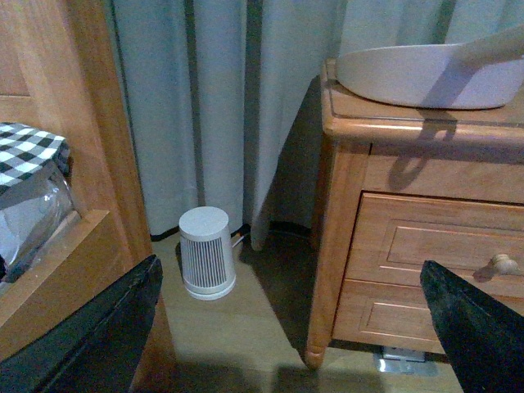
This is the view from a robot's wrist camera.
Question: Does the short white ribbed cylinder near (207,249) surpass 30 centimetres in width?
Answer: No.

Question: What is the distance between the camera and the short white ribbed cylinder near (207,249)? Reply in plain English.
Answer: Somewhere near 72.5 centimetres.

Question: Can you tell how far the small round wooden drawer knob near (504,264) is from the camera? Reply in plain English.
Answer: Close to 40.4 centimetres.

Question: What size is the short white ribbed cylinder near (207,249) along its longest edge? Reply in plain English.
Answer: 22.8 centimetres.

